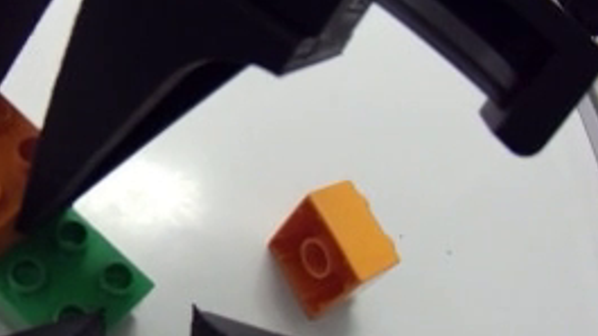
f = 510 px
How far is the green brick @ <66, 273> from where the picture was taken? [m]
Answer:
Maybe 0.118 meters.
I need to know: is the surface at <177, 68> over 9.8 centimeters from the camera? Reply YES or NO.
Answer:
NO
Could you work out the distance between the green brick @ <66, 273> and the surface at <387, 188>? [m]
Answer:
Straight line: 0.140 meters.
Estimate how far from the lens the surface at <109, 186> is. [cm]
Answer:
Close to 16.1 centimeters.
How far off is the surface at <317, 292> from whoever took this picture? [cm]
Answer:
It's about 16.1 centimeters away.
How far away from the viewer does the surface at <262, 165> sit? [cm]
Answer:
That's 19.5 centimeters.
